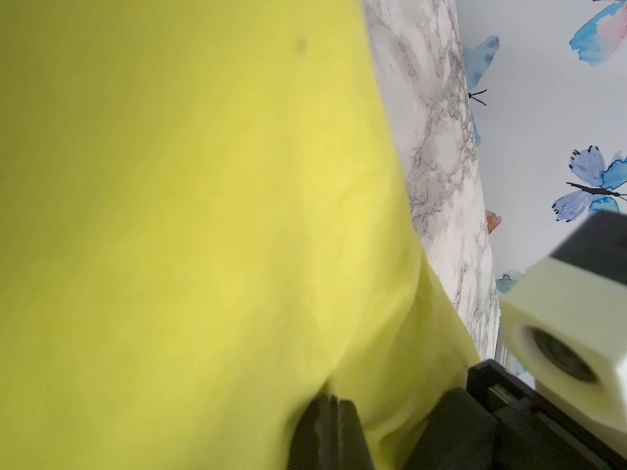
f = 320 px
Question: Need the closer of the surface at (536,114) and the surface at (440,177) to the camera.
Answer: The surface at (440,177)

Question: Is it the surface at (520,268) or the surface at (599,119) that's closer to the camera?
Answer: The surface at (599,119)

Question: What distance is the surface at (418,86) from the camera at?
Answer: ~26.4 cm

Question: is the surface at (475,178) closer than 20 cm to the camera
Yes or no?
Answer: No

Question: depth of the surface at (603,16)
Answer: ~35.5 cm

Question: How far off is the surface at (520,268) from the surface at (599,119)?
Answer: ~23.4 cm

